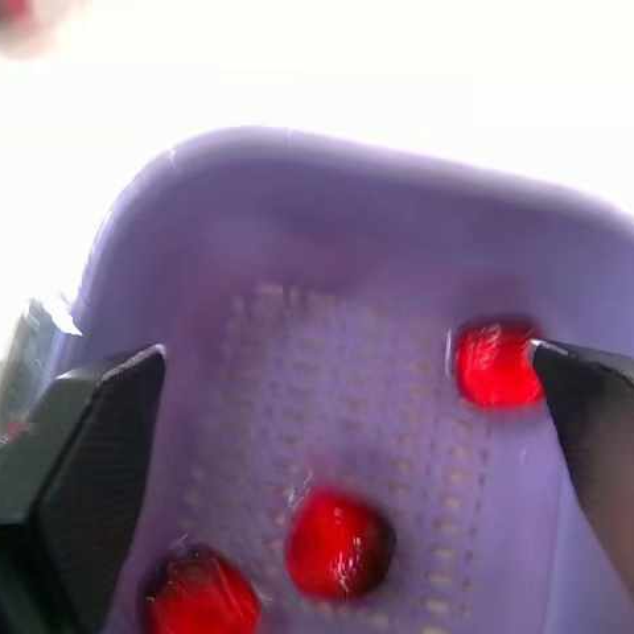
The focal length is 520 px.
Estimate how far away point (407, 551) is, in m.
0.160
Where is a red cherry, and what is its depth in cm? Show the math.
Position in the image: (340, 542)
Endpoints: (325, 599), (354, 498)
Size in the image = √((354 - 325)² + (599 - 498)²) = 105 px
True size ≈ 3.0 cm
Depth = focal length · true size / size in the image = 520 · 3.0 / 105 = 14.9 cm
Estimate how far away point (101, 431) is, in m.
0.068
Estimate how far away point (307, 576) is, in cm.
15.5
